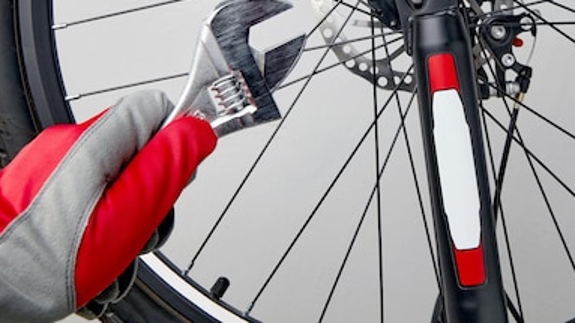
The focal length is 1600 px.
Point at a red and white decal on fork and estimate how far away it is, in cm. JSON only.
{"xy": [457, 170], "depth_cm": 99.6}
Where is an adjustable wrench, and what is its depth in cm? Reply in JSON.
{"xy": [236, 68], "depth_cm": 100.1}
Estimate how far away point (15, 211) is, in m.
0.888
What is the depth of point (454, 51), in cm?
100.3
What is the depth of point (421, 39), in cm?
101.1
